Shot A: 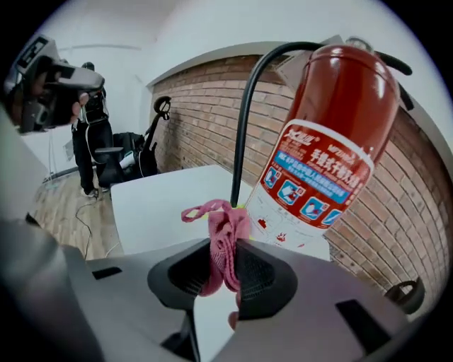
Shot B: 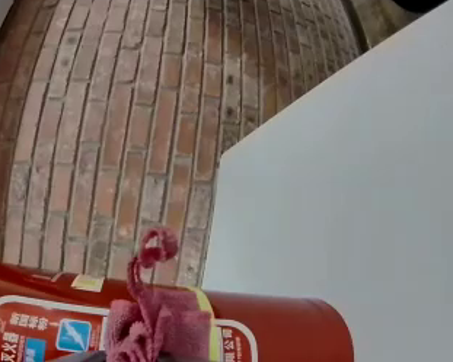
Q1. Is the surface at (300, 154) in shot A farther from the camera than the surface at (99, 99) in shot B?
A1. No

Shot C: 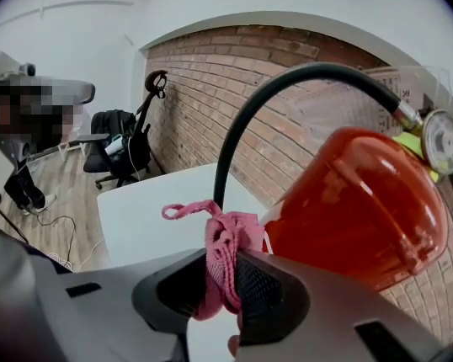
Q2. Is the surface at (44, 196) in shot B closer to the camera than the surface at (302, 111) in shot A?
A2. No

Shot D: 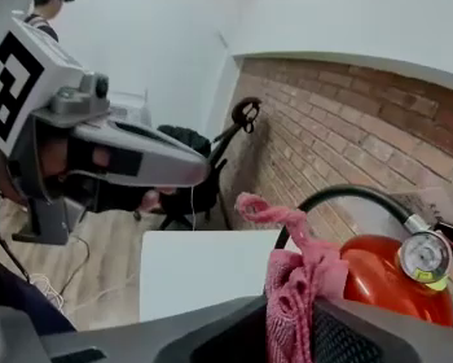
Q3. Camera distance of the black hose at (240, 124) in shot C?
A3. 116 mm

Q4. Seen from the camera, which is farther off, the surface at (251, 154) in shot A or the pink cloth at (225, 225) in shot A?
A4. The surface at (251, 154) in shot A

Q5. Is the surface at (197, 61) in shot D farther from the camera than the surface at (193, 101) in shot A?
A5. Yes

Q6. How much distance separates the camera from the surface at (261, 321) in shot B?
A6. 155 mm

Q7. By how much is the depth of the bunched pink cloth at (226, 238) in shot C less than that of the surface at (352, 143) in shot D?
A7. 479 mm

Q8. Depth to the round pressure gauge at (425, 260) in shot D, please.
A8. 75 mm

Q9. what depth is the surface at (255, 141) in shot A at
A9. 519 mm

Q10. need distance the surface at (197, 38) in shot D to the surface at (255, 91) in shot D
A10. 987 mm

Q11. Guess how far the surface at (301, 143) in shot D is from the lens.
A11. 875 mm

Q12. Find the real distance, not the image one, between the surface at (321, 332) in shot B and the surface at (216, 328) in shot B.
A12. 104 mm

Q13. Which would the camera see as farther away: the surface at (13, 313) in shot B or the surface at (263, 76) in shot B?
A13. The surface at (263, 76) in shot B

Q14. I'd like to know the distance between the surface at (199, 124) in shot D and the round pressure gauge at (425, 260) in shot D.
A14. 2428 mm

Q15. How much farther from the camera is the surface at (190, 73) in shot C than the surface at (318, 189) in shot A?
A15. 630 mm

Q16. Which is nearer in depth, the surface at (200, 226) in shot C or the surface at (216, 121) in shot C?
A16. The surface at (200, 226) in shot C

